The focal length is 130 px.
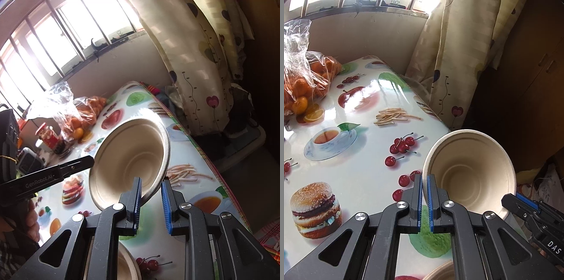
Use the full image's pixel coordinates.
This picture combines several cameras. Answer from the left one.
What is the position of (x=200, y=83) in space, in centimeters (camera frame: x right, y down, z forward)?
(18.1, -17.6, 35.2)

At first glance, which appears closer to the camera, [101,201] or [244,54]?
[101,201]

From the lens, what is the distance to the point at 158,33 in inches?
11.98

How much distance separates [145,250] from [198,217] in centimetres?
14.2

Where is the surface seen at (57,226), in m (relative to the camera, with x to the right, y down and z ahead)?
(-0.221, 0.218, 0.240)

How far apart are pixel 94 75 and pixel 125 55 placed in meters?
0.17

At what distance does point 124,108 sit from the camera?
1.382 feet

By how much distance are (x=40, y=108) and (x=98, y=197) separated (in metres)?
0.52

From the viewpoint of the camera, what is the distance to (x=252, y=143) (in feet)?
1.51

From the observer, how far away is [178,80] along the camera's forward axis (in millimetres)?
384

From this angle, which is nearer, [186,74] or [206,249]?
[206,249]

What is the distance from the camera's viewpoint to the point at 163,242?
0.14m

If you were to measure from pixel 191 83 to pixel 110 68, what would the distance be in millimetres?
393

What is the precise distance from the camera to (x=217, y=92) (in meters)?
0.34

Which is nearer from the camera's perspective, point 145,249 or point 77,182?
point 145,249

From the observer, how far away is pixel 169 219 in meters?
0.07

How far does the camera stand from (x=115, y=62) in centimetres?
54.8
